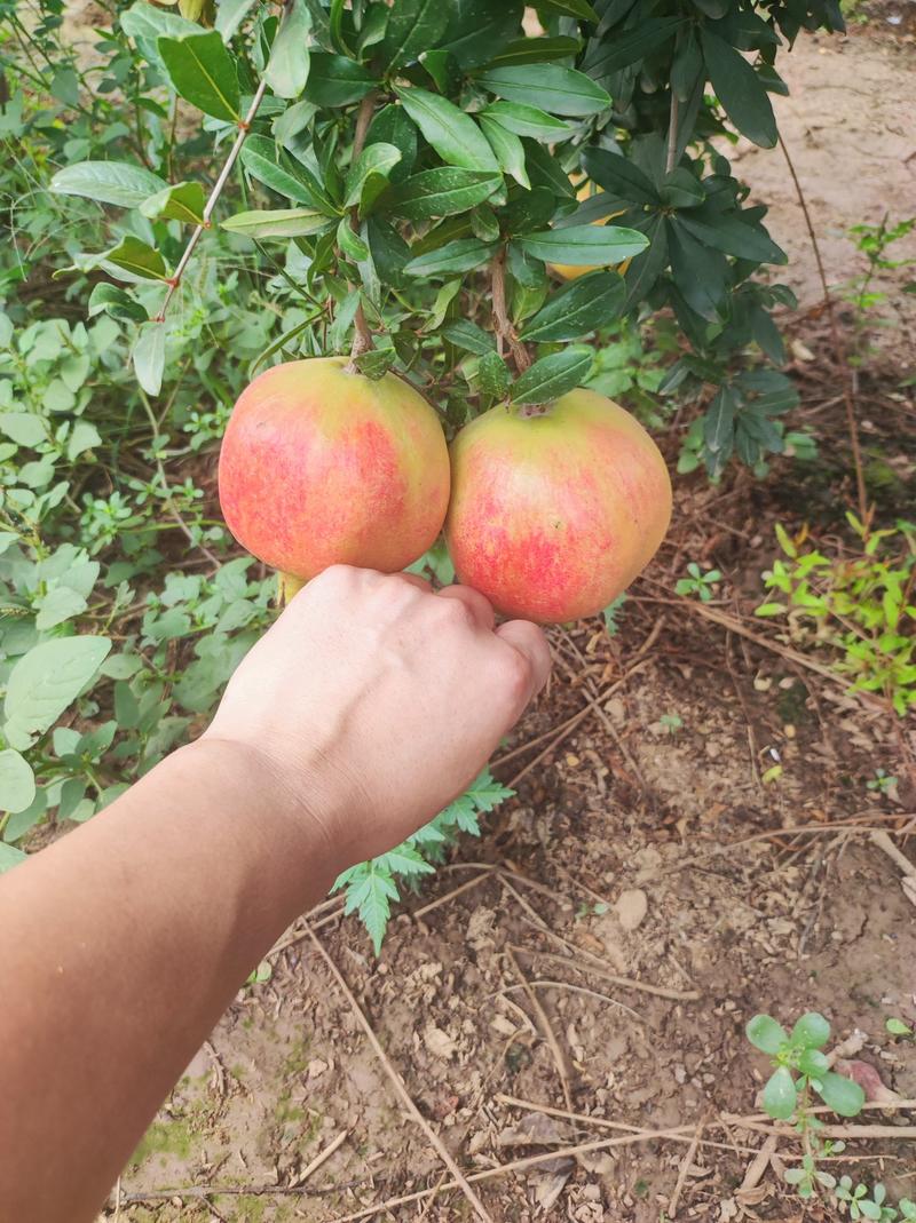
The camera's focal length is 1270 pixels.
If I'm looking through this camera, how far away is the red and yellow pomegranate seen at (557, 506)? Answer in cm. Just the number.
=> 48.5
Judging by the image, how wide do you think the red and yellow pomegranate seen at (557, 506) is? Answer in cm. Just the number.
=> 9.0
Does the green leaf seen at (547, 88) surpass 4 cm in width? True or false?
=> false
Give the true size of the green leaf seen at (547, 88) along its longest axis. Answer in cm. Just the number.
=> 4.7
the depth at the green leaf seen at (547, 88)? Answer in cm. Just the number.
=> 44.7
